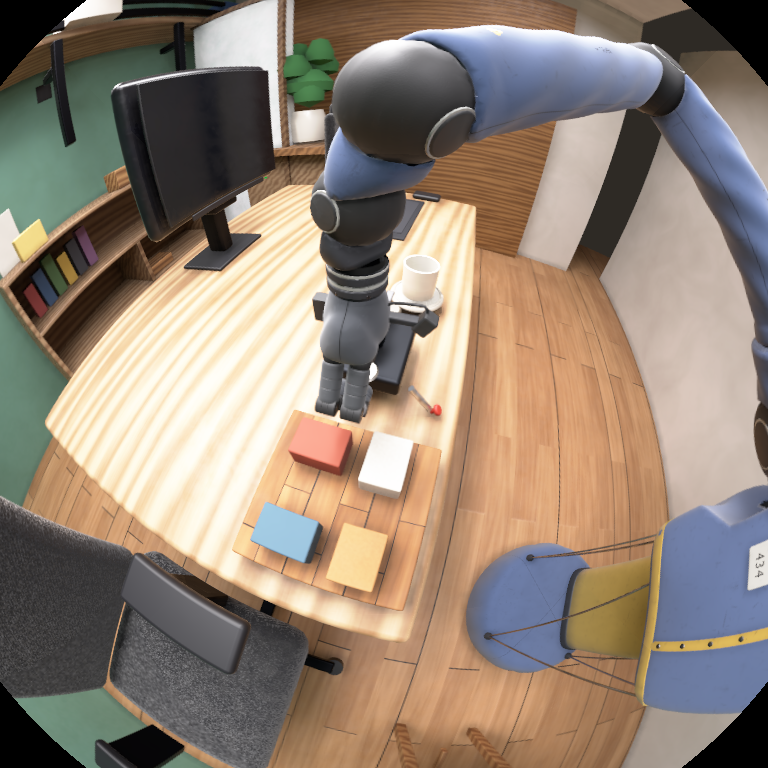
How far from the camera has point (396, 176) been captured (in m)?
0.15

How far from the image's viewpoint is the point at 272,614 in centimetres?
79.1

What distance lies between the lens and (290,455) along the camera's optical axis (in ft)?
1.44

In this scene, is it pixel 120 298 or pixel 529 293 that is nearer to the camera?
pixel 120 298

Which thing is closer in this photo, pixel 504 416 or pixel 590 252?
pixel 504 416

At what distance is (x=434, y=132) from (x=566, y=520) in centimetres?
150.6

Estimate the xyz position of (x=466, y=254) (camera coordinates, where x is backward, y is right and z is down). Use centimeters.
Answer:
(-92.3, 28.7, -45.0)

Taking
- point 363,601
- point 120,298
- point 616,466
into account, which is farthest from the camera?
point 120,298

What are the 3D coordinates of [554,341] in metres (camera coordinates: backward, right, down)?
(-1.797, 1.193, -0.297)

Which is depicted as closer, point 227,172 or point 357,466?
point 357,466

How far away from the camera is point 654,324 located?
1.56m

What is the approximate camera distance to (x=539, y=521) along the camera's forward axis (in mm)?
1099

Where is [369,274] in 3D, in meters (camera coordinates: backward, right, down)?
(-0.244, -0.013, -0.096)

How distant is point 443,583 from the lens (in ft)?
3.12

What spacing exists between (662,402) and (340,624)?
228.0 cm

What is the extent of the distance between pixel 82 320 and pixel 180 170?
1.74 meters

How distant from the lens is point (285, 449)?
1.453 ft

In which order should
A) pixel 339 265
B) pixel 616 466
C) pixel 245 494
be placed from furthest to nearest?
1. pixel 616 466
2. pixel 245 494
3. pixel 339 265

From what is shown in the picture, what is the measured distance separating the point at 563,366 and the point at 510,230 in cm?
142.6

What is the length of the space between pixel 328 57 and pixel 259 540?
2.38 meters

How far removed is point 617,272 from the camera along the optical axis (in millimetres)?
2135

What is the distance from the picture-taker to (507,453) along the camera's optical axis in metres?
1.30

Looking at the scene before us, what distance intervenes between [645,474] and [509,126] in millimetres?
1982
